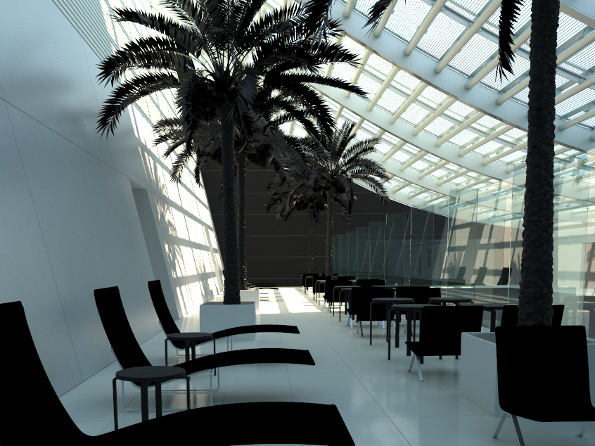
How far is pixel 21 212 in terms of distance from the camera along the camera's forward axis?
6.64 m

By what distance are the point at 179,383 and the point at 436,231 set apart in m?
8.37

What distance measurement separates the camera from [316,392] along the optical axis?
20.9ft

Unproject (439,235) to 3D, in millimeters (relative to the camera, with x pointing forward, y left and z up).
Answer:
(13538, -3061, -290)

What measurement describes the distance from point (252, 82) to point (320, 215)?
2638cm

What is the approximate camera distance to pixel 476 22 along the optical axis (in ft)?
48.0

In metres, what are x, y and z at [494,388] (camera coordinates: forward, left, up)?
(5.34, -1.76, -1.46)

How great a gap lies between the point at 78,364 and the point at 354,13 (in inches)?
541

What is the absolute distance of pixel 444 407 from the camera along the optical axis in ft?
18.6

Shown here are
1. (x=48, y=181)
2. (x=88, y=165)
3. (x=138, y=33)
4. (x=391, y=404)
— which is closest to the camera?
(x=391, y=404)

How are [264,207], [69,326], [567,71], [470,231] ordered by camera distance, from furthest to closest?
[264,207] > [567,71] > [470,231] > [69,326]

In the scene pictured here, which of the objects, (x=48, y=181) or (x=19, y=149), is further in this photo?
(x=48, y=181)

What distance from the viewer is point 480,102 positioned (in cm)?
1799

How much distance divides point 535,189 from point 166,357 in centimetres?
451

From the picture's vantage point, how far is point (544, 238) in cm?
590

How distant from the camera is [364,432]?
480 cm

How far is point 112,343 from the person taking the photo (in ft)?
18.1

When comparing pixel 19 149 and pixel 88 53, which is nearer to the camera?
pixel 19 149

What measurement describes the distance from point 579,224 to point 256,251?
2919 centimetres

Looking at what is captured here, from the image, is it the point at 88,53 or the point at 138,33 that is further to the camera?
the point at 138,33

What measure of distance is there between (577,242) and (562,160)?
114 centimetres

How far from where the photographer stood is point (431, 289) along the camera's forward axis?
12033 mm

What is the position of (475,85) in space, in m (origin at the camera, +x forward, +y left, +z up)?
(18.02, -4.89, 3.67)
